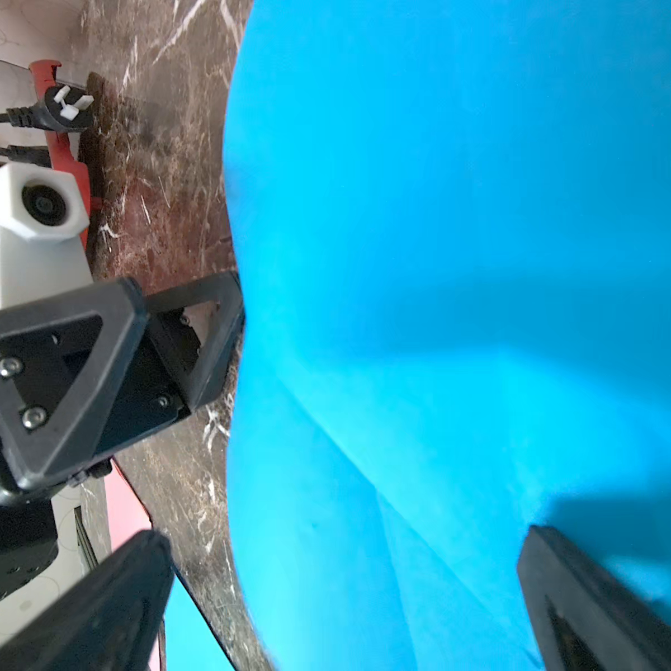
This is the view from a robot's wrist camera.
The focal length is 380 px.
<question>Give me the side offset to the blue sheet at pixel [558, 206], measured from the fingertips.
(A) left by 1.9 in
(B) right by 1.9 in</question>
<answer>(B) right by 1.9 in</answer>
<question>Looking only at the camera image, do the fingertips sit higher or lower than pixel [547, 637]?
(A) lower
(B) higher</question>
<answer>(B) higher</answer>
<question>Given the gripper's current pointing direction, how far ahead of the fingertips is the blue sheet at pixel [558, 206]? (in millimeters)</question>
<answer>25 mm</answer>
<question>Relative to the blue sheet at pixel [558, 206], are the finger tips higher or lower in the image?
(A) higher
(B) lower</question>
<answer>(B) lower</answer>
